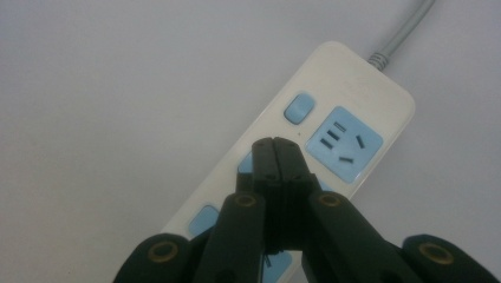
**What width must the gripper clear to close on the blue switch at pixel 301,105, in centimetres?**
1.1 cm

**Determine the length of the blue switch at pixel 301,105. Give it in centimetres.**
Estimated 2.0 cm.

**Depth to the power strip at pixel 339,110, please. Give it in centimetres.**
The depth is 15.2 cm.

